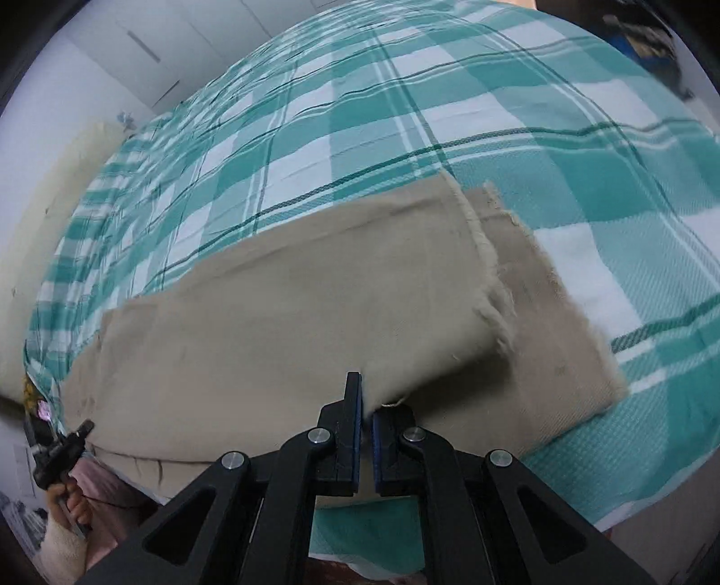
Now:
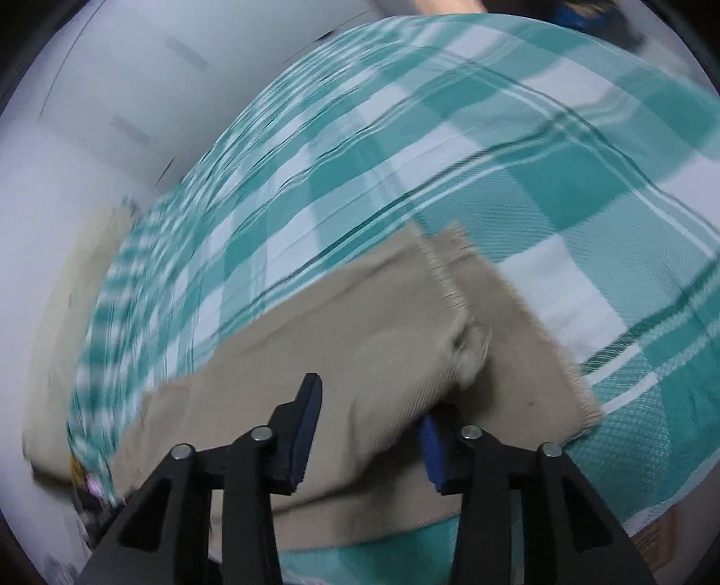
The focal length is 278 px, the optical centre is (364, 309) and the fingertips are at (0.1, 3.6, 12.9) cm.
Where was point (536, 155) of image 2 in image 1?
[574, 150]
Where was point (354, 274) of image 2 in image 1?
[375, 210]
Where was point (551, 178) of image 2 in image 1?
[587, 174]
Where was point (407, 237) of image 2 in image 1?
[440, 185]
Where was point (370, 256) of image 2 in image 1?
[394, 195]
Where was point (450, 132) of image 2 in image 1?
[492, 104]
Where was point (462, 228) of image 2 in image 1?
[496, 190]
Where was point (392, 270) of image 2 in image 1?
[419, 214]
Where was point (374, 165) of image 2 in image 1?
[406, 112]
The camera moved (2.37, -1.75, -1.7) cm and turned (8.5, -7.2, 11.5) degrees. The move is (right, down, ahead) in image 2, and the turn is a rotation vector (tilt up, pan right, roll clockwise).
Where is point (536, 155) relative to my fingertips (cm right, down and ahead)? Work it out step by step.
Same point in image 1: (574, 150)
Lens distortion: too large to triangulate
Depth ~ 15.3 cm
Right of the camera ~ 12.8 cm
Down from the camera ~ -11.4 cm
Offset = (right, down, depth) - fingertips = (12.8, -11.4, 15.3) - (0.1, 3.6, 12.9) = (12.7, -15.0, 2.4) cm
If I closed now, would that point be between the fingertips? no
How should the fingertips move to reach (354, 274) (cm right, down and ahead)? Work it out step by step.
Same point in image 1: (375, 210)
Lens distortion: small
With the camera's turn undone = (375, 210) rotated by (-8.5, 7.2, -11.5) degrees = (394, 250)
Parallax in x = 394 - 354 = 40 px
Pixels from centre = 394 - 364 = 30 px
Depth = (focal length * move right - pixels from centre * move ahead) / parallax = (278 * 2.37 - 30 * (-1.7)) / 40 = (658.86 - (-51)) / 40 = 709.86 / 40 = 17.7 cm
Right of the camera = (x - centre x) * depth / focal length = (354 - 364) * 17.7 / 278 = -0.6 cm
Down from the camera = (y - centre y) * depth / focal length = (274 - 309) * 17.7 / 278 = -2.2 cm
Offset = (right, down, depth) - fingertips = (-0.6, -2.2, 17.7) - (0.1, 3.6, 12.9) = (-0.7, -5.8, 4.8) cm
If I closed now, would that point be between the fingertips? no
